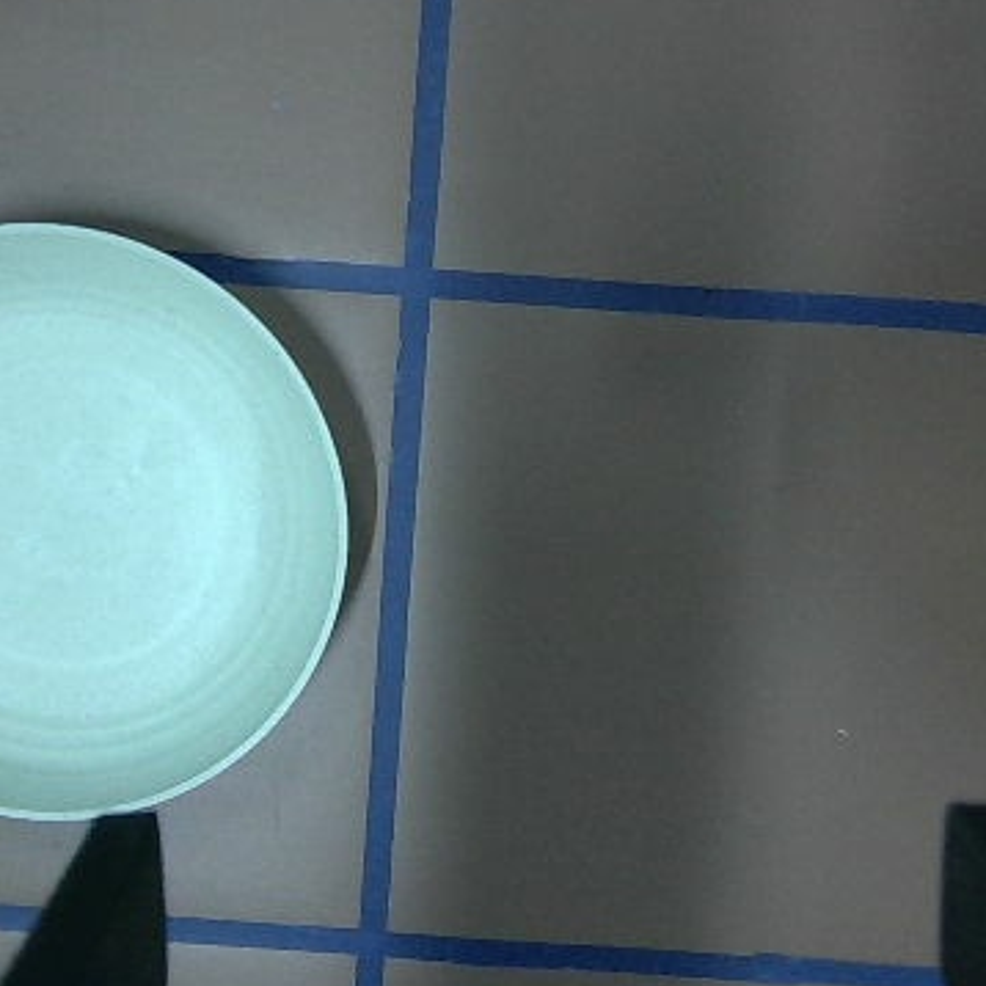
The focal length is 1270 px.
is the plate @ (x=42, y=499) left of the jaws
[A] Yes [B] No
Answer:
[A]
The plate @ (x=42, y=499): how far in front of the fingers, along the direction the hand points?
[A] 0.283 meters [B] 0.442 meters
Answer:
[A]
